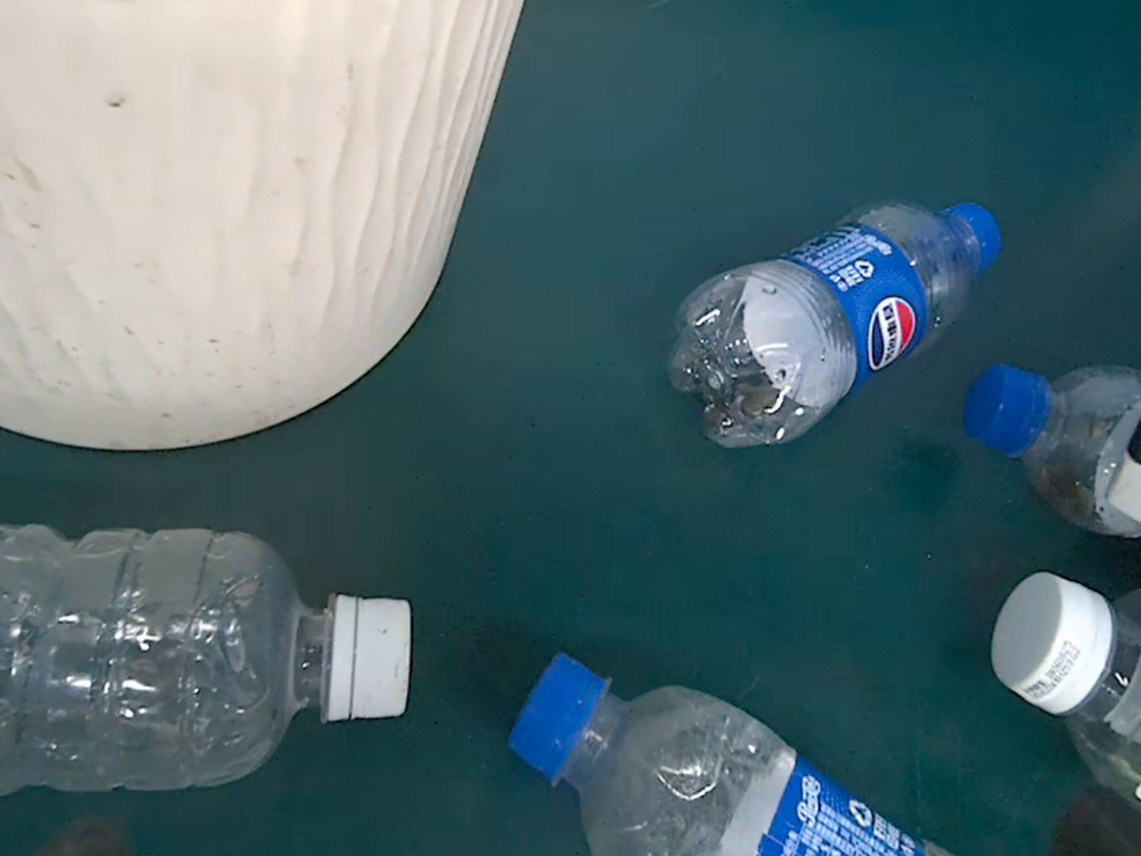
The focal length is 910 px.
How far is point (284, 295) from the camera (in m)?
0.25
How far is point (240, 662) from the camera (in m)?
0.23
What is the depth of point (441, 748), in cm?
27.4
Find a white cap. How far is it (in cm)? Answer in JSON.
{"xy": [1050, 634], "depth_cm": 30.0}
